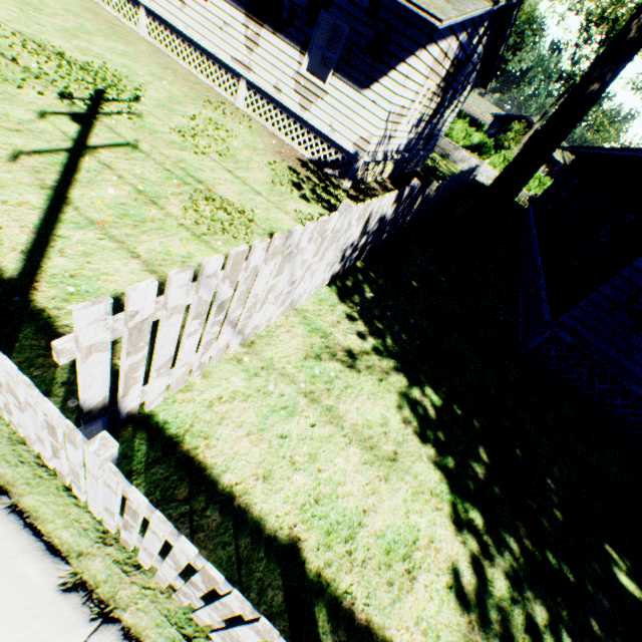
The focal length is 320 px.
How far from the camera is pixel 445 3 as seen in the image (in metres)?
7.63

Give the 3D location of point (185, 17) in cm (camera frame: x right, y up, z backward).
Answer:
(-468, 1045, -1105)

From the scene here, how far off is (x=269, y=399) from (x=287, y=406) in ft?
0.82

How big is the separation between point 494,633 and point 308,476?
2.50m

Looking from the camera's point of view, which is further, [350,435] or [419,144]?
[419,144]

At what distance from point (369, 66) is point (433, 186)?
3778 mm

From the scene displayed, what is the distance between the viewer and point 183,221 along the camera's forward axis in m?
5.76

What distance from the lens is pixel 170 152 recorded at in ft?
23.7

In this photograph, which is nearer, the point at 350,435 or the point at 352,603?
the point at 352,603

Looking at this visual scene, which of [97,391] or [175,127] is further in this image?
[175,127]

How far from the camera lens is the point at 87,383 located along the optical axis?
2.11m

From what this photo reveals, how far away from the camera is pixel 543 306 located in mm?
8320

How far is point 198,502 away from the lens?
3008mm

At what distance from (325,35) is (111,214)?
19545mm

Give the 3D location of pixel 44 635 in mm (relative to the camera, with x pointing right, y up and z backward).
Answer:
(-1782, -2028, -2070)

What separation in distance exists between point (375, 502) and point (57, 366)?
3750 millimetres

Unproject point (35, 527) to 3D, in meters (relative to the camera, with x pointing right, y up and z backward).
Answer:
(-2.11, -1.52, -2.37)

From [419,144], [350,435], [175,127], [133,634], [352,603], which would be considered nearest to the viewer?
[133,634]

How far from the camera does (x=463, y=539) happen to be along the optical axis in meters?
3.96

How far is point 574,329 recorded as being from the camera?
7367 millimetres

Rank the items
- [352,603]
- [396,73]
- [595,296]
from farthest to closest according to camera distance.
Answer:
[396,73]
[595,296]
[352,603]

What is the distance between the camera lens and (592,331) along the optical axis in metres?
7.21

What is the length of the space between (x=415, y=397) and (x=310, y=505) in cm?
263
